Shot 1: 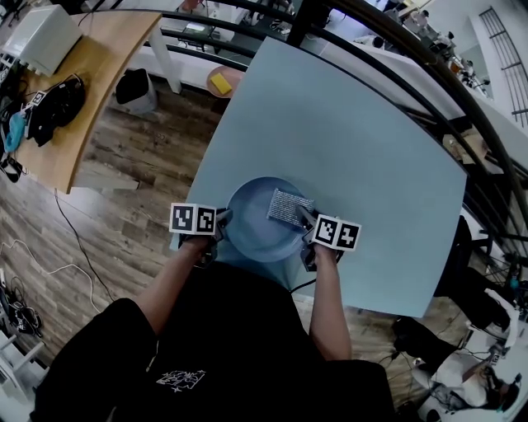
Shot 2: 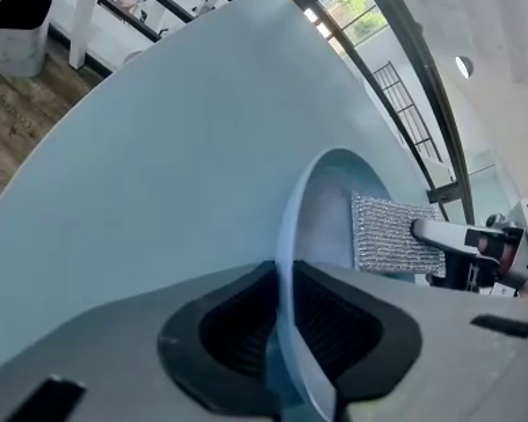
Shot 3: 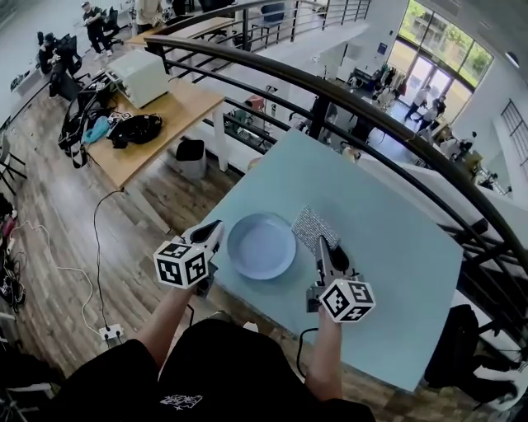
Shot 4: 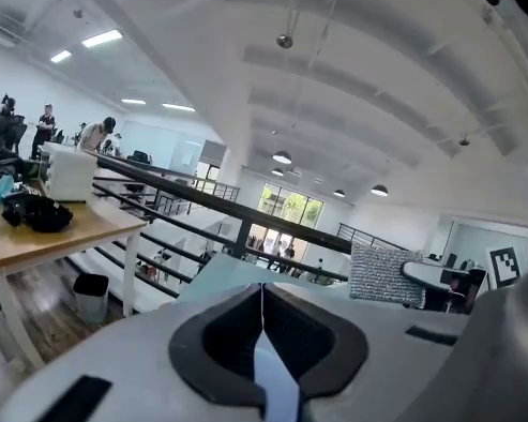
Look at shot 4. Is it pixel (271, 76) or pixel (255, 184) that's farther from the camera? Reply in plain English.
The more distant is pixel (255, 184).
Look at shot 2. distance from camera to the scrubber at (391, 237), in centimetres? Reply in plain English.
Depth: 20.3 cm.
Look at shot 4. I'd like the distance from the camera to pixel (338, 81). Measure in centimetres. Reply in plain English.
It's roughly 261.3 cm from the lens.
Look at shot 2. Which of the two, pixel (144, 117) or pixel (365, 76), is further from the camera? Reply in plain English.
Pixel (365, 76) is farther.
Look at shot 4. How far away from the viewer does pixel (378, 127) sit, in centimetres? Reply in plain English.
Somewhere near 344.1 cm.
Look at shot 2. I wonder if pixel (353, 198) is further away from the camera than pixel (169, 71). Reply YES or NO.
YES
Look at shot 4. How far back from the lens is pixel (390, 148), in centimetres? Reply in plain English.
Depth: 397.8 cm.
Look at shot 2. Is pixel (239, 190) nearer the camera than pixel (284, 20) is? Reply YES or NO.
YES
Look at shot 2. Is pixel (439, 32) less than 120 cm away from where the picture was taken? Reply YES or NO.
NO
